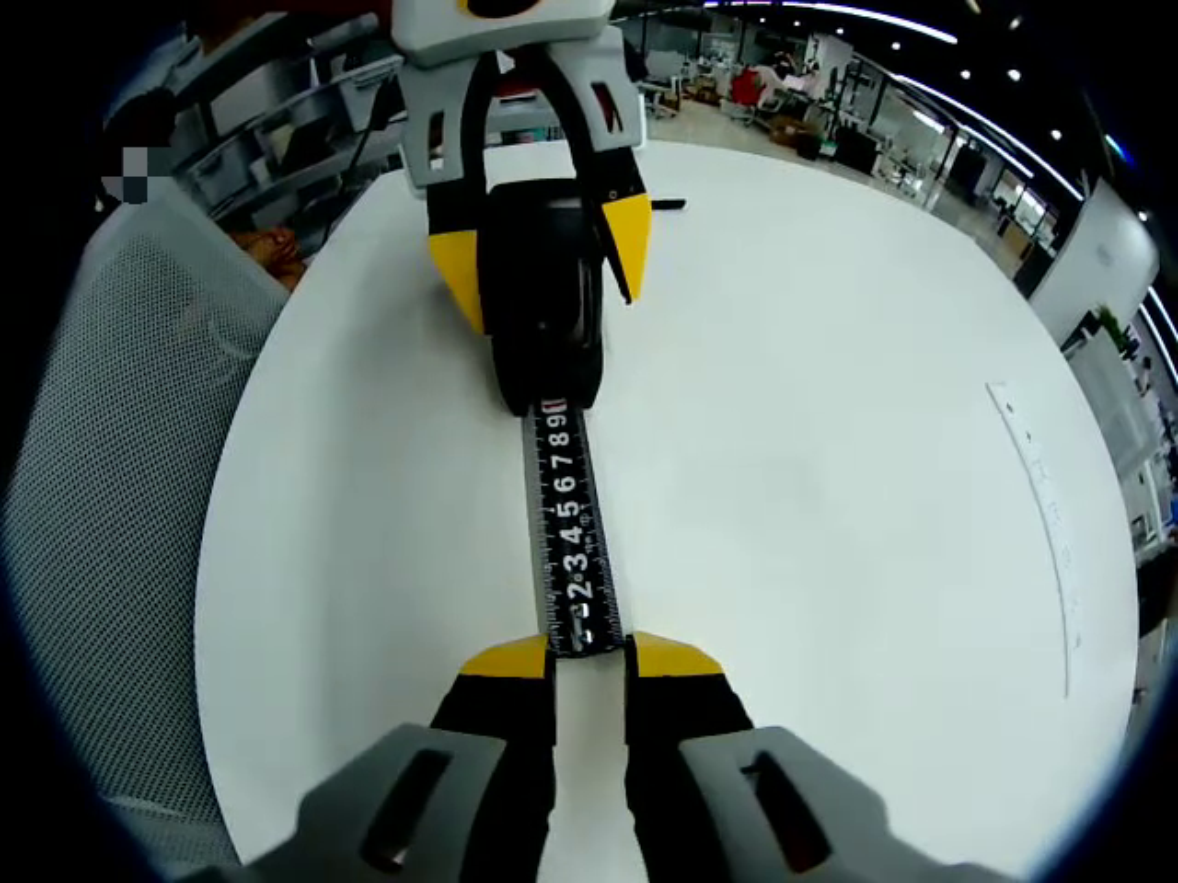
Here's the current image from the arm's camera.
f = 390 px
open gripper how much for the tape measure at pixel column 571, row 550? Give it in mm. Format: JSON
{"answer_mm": 25}

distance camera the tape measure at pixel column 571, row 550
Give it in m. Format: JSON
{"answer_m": 0.131}

